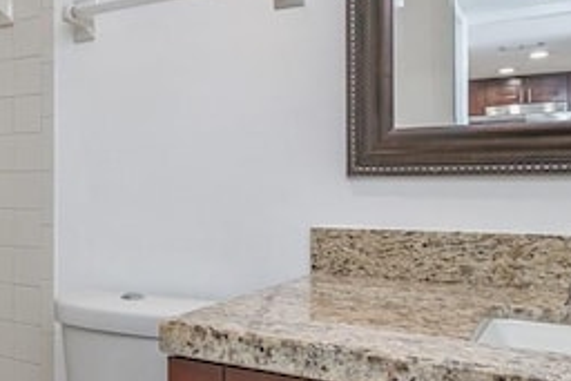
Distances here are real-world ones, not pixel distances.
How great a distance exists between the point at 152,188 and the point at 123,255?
201mm

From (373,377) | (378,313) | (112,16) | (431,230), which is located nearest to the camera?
(373,377)

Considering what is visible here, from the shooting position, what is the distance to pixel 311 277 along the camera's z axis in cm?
142

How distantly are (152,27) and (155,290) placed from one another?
2.25ft

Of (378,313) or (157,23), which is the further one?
(157,23)

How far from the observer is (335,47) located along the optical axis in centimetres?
148

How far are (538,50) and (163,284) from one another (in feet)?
3.12

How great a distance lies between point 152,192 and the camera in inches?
64.5

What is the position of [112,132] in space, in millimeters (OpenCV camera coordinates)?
(-470, -158, 1676)

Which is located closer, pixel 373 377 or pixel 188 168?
pixel 373 377

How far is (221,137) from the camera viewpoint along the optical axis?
1567 mm

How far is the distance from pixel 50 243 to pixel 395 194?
945 mm

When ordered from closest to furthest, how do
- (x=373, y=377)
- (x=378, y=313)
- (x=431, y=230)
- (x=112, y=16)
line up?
(x=373, y=377)
(x=378, y=313)
(x=431, y=230)
(x=112, y=16)

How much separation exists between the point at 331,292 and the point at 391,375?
44cm

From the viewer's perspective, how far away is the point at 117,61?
5.50 ft

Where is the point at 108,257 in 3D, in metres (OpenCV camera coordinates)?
(-0.48, 0.18, 1.68)

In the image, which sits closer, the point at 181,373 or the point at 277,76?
the point at 181,373

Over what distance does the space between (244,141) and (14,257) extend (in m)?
0.80

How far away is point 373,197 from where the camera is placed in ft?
4.76

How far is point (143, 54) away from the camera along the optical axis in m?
1.65

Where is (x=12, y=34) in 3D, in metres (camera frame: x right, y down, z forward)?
(-0.81, -0.47, 1.78)

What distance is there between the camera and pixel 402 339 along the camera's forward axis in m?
0.85

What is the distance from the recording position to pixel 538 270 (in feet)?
4.36
